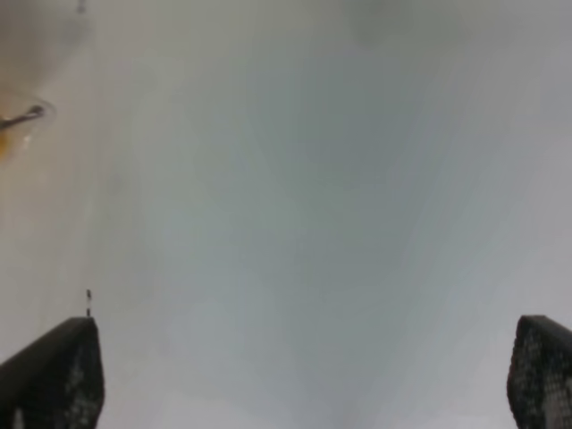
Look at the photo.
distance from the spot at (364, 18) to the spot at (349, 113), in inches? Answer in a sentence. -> The direct distance between the spot at (364, 18) and the spot at (349, 113) works out to 1.5in.
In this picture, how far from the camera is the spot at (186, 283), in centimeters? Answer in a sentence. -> From the lens, the spot at (186, 283) is about 27.5cm away.
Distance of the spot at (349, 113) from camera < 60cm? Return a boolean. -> True
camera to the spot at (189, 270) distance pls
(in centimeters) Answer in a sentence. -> The camera sees the spot at (189, 270) at a depth of 27.3cm.
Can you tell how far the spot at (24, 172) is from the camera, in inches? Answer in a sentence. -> The z-distance from the camera to the spot at (24, 172) is 10.8in.
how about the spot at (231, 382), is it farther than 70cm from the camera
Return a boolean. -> False
